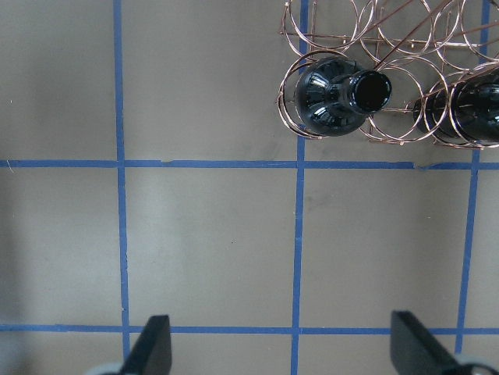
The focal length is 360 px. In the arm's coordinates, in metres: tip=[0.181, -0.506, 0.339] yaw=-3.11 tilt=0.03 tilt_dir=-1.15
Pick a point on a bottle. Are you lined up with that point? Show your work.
Bottle: at (337, 94)
Where the gripper would land: (263, 213)
Gap right in the picture ≈ 0.056 m
Gap up in the picture ≈ 0.123 m
Picture right, in the arm's axes = (cos(yaw), sin(yaw)) = (cos(-3.11), sin(-3.11)) = (-1.000, -0.032)
Picture up, in the arm's axes = (-sin(yaw), cos(yaw)) = (0.032, -1.000)
Move = gap right × picture right + gap up × picture up = 0.056 × (-1.000, -0.032) + 0.123 × (0.032, -1.000) = (-0.052, -0.125) m
Target = tip + move = (0.181, -0.506) + (-0.052, -0.125) = (0.129, -0.631) m
Length of the move = √((-0.052)² + (-0.125)²) = 0.135 m
Lined up (within 0.02 m)? 0.135 ≥ 0.02, so no
